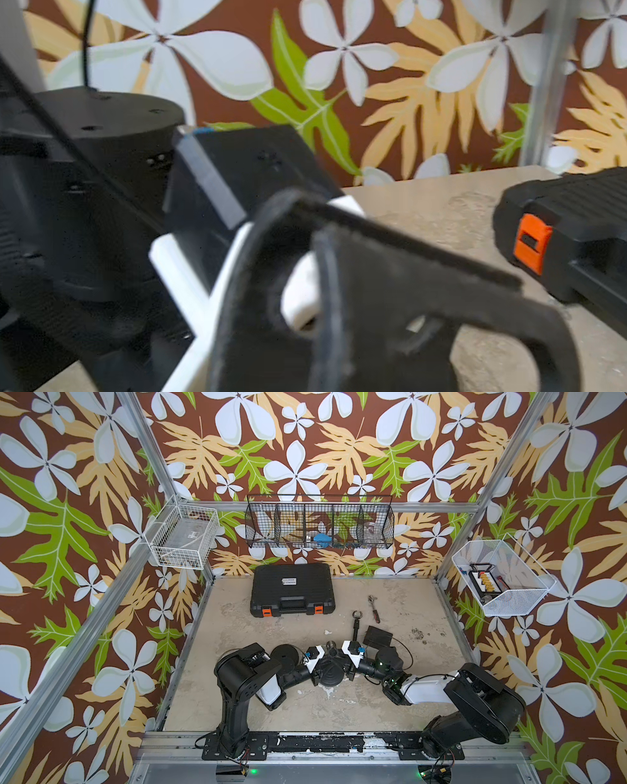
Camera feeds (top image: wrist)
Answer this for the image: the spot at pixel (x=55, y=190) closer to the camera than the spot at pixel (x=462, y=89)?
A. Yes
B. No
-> A.
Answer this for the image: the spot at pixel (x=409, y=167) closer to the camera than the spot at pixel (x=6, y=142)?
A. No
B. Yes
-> A.
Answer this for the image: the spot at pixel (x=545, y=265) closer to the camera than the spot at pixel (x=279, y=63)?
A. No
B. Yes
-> B.
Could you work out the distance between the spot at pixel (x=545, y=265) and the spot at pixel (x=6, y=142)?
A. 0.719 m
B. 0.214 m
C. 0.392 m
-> C.
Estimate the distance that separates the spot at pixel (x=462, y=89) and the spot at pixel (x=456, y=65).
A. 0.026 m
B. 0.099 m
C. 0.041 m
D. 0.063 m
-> C.
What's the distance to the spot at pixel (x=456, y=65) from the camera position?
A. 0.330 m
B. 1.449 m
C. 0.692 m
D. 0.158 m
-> C.
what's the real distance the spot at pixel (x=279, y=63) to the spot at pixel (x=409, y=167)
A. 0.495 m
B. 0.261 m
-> B.
